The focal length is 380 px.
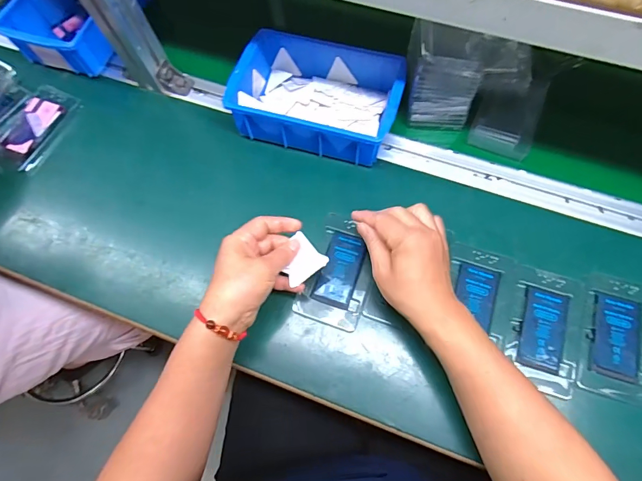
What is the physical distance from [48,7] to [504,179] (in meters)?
0.71

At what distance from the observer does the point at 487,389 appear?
0.33 meters

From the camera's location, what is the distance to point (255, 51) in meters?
0.49

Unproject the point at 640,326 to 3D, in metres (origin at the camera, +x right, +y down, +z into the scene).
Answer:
(0.337, 0.091, 0.404)

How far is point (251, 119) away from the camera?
472 mm

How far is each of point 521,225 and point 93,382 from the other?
3.584 ft

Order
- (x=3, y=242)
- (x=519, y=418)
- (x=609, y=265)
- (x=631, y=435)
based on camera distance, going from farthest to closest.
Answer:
(x=3, y=242), (x=609, y=265), (x=631, y=435), (x=519, y=418)

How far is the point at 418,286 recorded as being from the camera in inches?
13.60

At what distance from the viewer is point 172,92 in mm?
546

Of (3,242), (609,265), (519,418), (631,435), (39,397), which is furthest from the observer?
(39,397)

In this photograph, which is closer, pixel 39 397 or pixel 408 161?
pixel 408 161

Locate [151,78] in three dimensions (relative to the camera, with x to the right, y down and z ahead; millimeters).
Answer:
(-229, -220, 517)

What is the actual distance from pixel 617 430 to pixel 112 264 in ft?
1.90

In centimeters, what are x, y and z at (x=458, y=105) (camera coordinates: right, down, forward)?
(16.9, -16.6, 46.8)

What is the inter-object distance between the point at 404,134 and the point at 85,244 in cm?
43.6

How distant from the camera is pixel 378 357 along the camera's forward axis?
41.4cm

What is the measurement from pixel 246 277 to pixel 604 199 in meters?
0.44

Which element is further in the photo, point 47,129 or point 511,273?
point 47,129

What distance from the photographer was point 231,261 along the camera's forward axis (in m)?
0.36

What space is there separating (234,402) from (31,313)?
351 mm

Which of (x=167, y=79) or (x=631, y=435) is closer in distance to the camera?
(x=631, y=435)

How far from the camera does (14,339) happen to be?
0.59 meters

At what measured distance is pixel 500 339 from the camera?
40.6 centimetres
